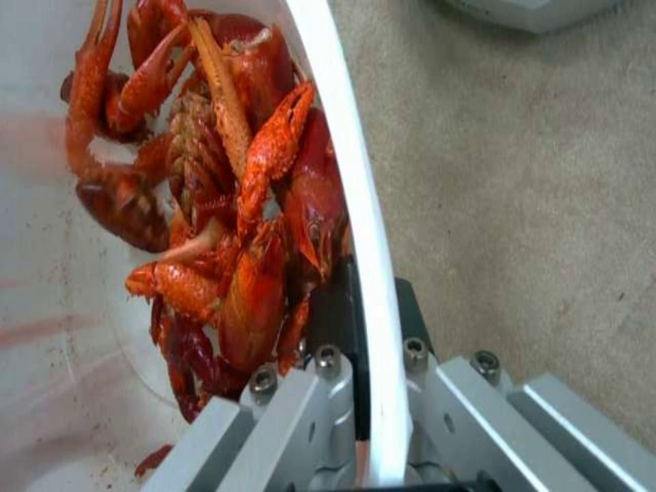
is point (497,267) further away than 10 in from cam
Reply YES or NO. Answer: YES
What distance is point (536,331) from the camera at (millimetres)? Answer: 648 mm from the camera.
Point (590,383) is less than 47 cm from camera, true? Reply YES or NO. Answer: NO
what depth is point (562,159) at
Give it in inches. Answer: Roughly 24.4 in from the viewpoint.
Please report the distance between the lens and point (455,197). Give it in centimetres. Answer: The depth is 70.5 cm.
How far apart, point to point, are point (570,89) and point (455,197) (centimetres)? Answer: Approximately 24.4 cm.
